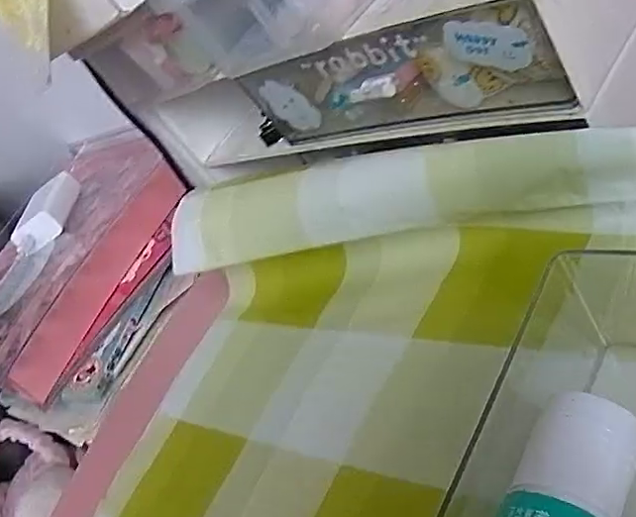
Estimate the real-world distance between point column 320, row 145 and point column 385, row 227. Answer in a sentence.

The distance separating point column 320, row 145 and point column 385, row 227 is roughly 0.056 metres.

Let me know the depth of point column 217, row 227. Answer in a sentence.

Point column 217, row 227 is at a depth of 0.320 metres.

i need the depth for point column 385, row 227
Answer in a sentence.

The range from the camera to point column 385, row 227 is 0.283 metres.

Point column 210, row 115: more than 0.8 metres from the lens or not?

no

